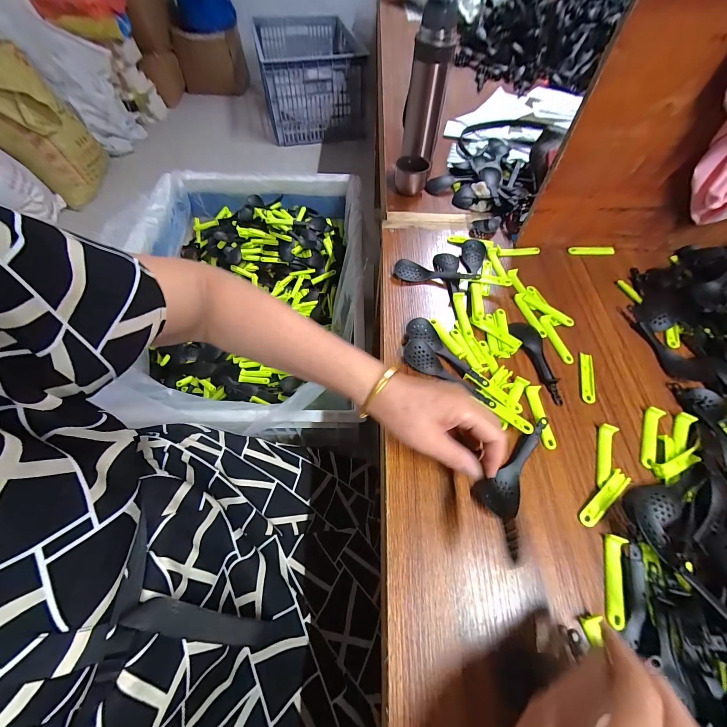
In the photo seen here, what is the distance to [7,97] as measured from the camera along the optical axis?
1340 millimetres

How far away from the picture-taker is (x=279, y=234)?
35.52 inches

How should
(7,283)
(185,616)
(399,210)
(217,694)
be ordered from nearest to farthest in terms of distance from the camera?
(7,283), (185,616), (217,694), (399,210)

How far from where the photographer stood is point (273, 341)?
1.014 feet

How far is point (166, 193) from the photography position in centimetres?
95.5

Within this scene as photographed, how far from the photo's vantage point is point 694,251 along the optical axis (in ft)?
1.73

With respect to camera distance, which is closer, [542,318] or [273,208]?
[542,318]

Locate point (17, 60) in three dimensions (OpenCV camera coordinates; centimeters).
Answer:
(-146.9, -128.5, 131.4)

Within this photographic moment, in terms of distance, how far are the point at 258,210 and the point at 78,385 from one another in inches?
35.66

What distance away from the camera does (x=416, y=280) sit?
1.615 feet

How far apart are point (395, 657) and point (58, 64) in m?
2.75

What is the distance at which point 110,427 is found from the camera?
0.23m

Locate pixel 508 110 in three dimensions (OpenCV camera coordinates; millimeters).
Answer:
(416, -726, 888)

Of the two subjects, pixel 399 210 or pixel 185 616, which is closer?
pixel 185 616

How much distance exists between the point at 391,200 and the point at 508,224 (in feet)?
0.73

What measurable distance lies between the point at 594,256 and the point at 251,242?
0.83m

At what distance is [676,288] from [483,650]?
1.799ft

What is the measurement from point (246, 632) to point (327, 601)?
6.69 inches

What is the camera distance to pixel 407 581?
290 mm

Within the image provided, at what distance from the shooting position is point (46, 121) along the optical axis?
144.0 centimetres

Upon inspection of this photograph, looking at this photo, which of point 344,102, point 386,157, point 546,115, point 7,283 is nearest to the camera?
point 7,283

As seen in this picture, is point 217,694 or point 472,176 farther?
point 472,176

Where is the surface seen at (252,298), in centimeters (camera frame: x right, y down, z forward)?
(-11.4, -6.6, 31.8)
